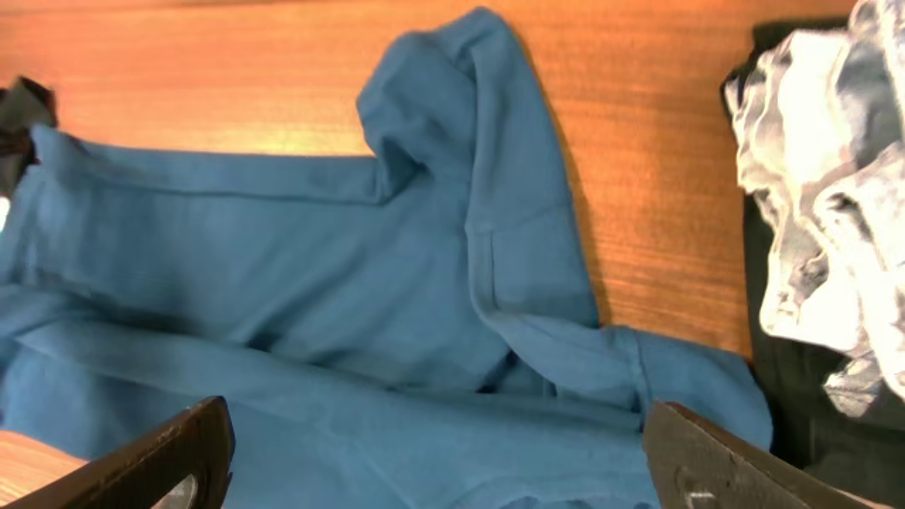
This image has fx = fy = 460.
The side-to-side move that centers the gripper on the black garment seen at (846, 450) is 0.195m right.
Measured in the wrist cam image, the black garment seen at (846, 450)'s vertical distance from the end effector's aim line is 0.109m down.
The black garment seen at (846, 450) lies at roughly 0.223m from the camera.
